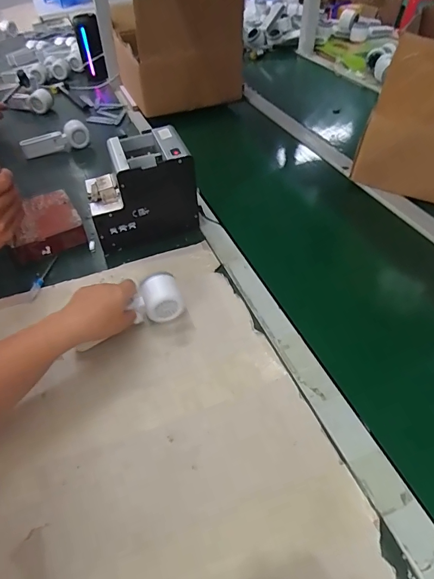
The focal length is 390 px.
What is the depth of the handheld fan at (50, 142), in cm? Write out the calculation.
Edges: (24, 156), (88, 129)
Real size ≈ 17.6 cm
Apparent size = sqrt((88 - 24)^2 + (156 - 129)^2) = 69 px
Depth = focal length * real size / apparent size = 390 * 17.6 / 69 = 99.5 cm
